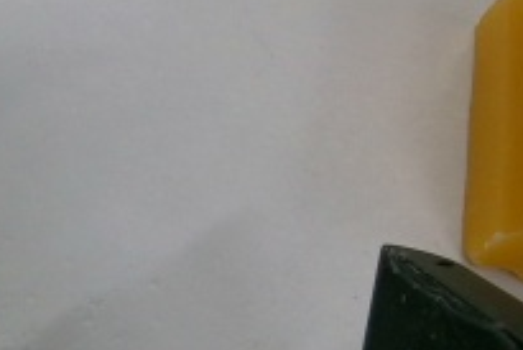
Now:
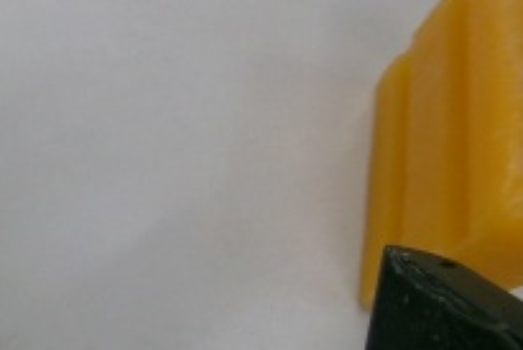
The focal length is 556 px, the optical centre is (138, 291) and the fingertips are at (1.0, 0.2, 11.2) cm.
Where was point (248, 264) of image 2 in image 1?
[338, 202]
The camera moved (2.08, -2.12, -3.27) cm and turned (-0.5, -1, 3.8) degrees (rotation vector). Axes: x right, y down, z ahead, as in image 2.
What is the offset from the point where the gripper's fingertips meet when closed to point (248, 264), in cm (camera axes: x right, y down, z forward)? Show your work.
In image 1: (338, 202)
Lens distortion: small
Without the rotation = (338, 202) rotated by (0.5, 1, -3.8) degrees = (343, 183)
Disparity in x = 343 - 248 = 95 px
Pixels from centre = 343 - 138 = 205 px
Depth = (focal length * move right - pixels from centre * move ahead) / disparity = (556 * 2.08 - 205 * (-3.27)) / 95 = (1156.48 - (-670.35)) / 95 = 1826.83 / 95 = 19.2 cm
Right of the camera = (x - centre x) * depth / focal length = (248 - 138) * 19.2 / 556 = 3.8 cm
Down from the camera = (y - centre y) * depth / focal length = (264 - 291) * 19.2 / 556 = -0.9 cm
Offset = (right, down, depth) - fingertips = (3.8, -0.9, 19.2) - (1.0, 0.2, 11.2) = (2.8, -1.1, 8.0) cm
Between the fingers? no
